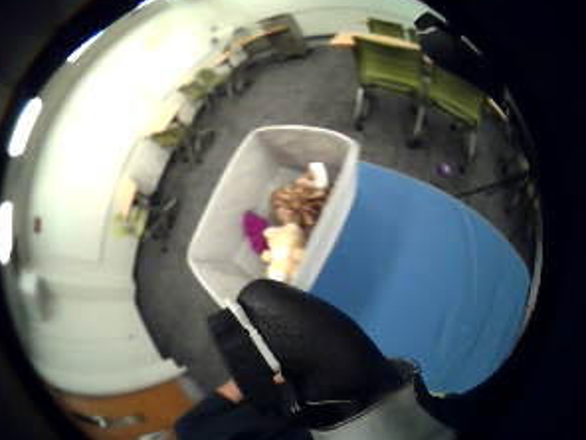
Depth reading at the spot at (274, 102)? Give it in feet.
Approx. 5.0ft
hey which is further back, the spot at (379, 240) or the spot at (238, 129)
The spot at (238, 129)
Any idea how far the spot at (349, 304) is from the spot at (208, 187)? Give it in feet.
Approx. 5.4ft
